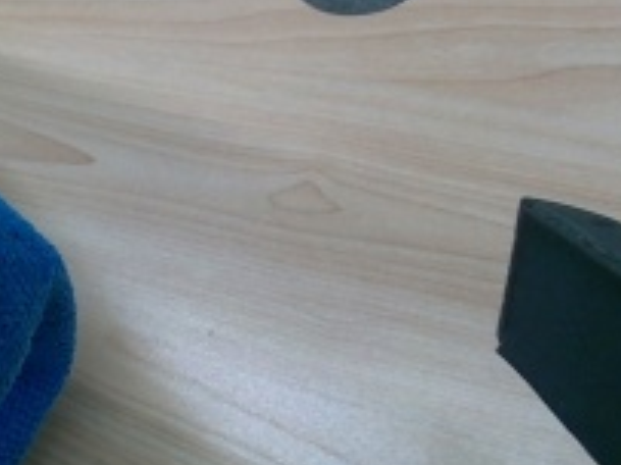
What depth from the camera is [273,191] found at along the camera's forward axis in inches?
8.04

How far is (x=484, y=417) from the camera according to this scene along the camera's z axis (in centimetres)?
17.1

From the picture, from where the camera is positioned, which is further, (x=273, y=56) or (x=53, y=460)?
(x=273, y=56)

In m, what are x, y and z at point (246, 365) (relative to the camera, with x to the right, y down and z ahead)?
(-0.018, 0.036, 0.180)

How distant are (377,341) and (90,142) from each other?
11.6 centimetres

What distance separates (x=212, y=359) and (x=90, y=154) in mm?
85

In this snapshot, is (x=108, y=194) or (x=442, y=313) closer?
(x=442, y=313)

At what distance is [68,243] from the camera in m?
0.202

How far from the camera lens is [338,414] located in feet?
0.568

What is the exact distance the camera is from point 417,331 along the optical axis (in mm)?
181

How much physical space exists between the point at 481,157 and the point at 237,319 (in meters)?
0.085

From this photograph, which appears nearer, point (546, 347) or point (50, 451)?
point (546, 347)

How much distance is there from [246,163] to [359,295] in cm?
5.6

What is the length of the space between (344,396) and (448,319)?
1.31 inches

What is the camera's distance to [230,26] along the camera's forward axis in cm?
23.8

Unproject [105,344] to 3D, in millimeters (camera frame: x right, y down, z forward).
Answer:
(-59, 32, 186)

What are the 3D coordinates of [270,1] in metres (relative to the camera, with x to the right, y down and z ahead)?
(-0.015, -0.085, 0.241)

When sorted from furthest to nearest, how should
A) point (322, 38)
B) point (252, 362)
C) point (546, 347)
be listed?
point (322, 38), point (252, 362), point (546, 347)

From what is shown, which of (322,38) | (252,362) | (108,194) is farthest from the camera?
(322,38)

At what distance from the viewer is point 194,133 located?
8.54 inches

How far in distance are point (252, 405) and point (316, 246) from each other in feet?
0.158

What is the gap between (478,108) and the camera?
0.211m

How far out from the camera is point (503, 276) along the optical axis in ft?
0.611
